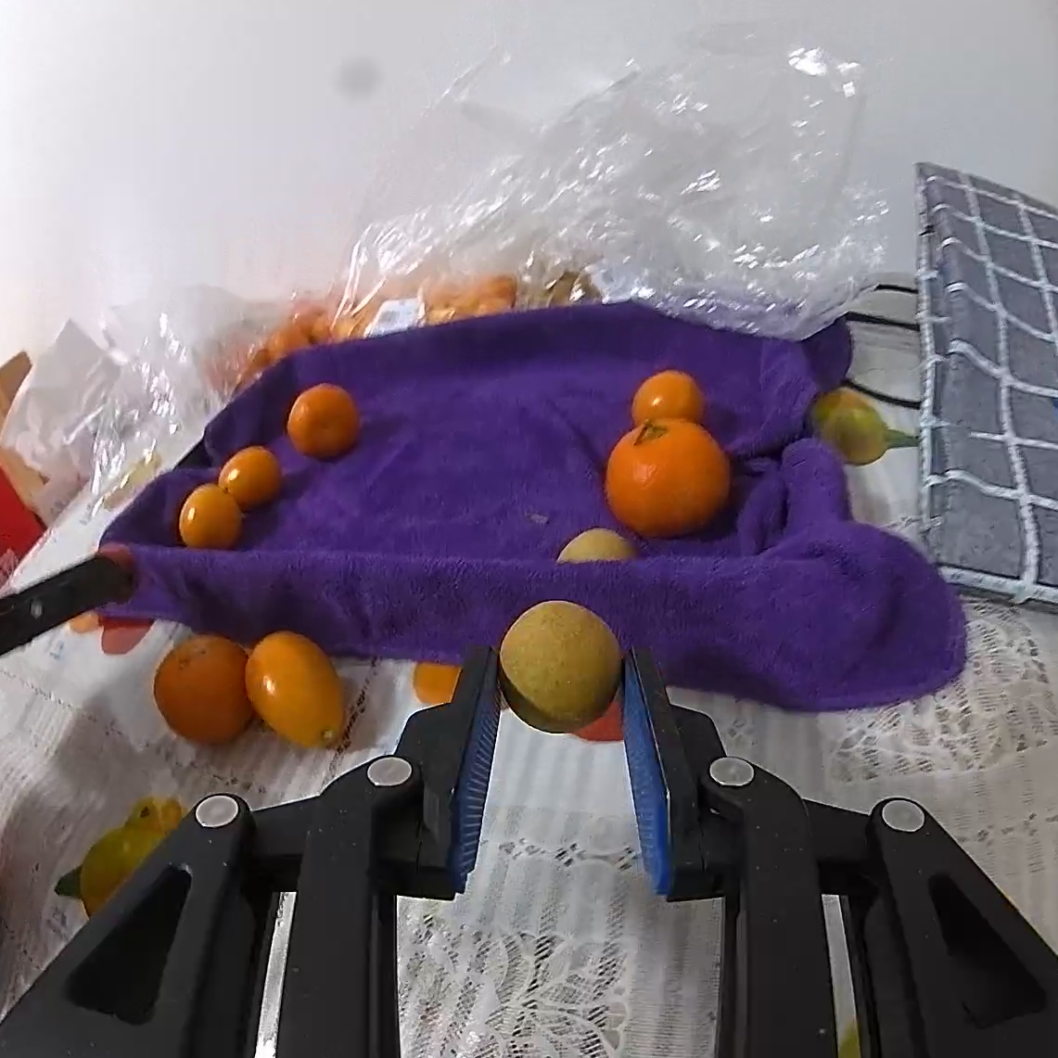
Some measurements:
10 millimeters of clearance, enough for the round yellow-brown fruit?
No
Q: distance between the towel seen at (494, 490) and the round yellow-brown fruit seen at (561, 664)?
151 millimeters
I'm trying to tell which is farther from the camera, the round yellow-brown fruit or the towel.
The towel
